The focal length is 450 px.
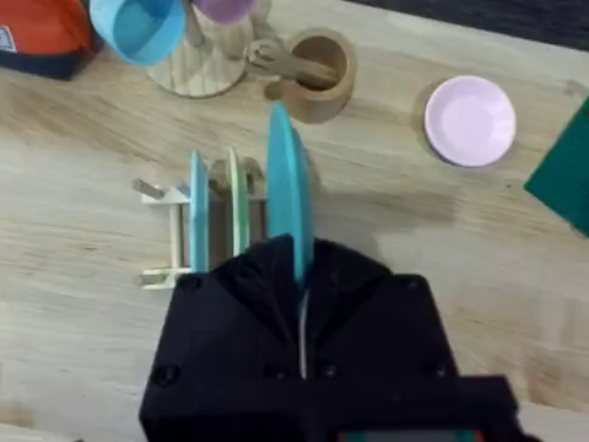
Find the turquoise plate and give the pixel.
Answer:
[286,184]

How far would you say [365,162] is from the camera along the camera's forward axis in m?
0.387

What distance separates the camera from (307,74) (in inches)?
13.22

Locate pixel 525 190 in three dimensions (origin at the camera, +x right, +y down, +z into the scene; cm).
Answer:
(20.2, -2.6, 39.0)

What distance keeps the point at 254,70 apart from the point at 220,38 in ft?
0.350

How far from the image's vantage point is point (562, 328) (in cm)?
38.0

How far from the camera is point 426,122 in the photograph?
0.379 metres

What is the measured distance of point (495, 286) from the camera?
38.2 centimetres

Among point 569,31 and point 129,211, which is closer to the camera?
point 129,211

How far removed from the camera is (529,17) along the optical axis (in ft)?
4.266

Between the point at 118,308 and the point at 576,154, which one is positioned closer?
the point at 118,308

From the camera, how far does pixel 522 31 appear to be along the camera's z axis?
1296mm

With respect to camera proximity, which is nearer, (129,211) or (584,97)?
(129,211)

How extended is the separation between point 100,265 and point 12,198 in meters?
0.092

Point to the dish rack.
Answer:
(206, 227)

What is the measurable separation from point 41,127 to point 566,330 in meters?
0.477

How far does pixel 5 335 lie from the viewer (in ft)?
1.188

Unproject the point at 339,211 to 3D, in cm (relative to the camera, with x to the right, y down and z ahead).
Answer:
(3.8, -0.8, 38.2)

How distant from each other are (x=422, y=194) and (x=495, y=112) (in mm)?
94
